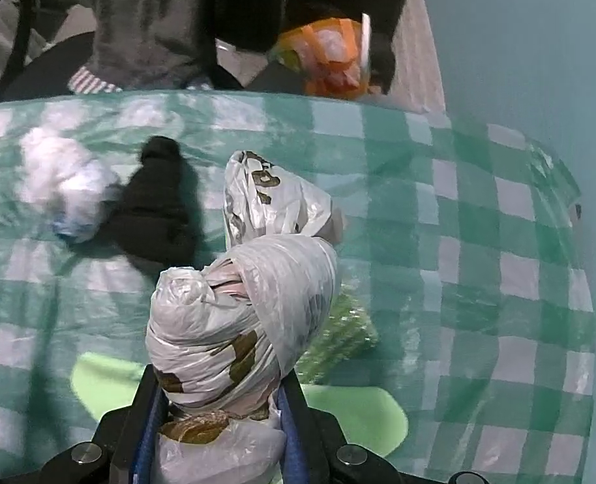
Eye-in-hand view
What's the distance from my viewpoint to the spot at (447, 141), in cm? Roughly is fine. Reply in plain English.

The spot at (447, 141) is at a depth of 28 cm.

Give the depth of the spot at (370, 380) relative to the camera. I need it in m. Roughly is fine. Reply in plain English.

The distance from the camera to the spot at (370, 380) is 0.22 m.

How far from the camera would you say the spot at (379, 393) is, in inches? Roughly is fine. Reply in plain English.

The spot at (379, 393) has a depth from the camera of 9 in.

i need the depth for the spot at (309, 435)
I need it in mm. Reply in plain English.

The distance from the camera to the spot at (309, 435) is 83 mm.

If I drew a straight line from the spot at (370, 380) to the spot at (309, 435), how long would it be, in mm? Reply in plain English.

The spot at (309, 435) lies at a distance from the spot at (370, 380) of about 150 mm.

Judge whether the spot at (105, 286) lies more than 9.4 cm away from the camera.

yes

